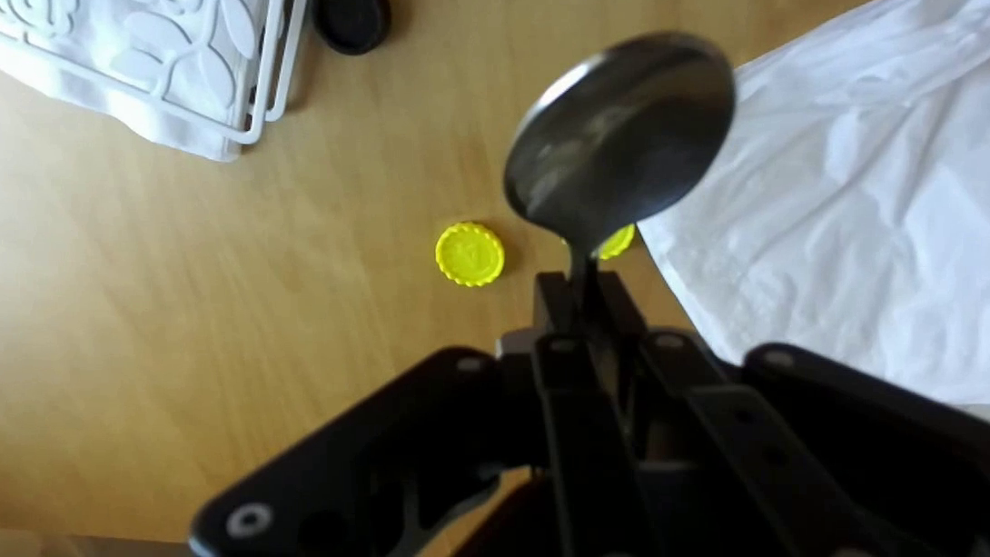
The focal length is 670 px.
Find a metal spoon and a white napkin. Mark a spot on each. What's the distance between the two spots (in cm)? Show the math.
Metal spoon: at (625, 126), depth ≈ 13.5 cm
White napkin: at (846, 246), depth ≈ 26.7 cm
Gap across the image ≈ 12.4 cm
Depth gap = 26.7 - 13.5 = 13.2 cm
Total distance = √(gap across the image² + depth gap²) = √(12.4² + 13.2²) = 18.1 cm
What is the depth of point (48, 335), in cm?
42.7
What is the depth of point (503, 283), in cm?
32.3
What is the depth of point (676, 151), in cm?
14.0
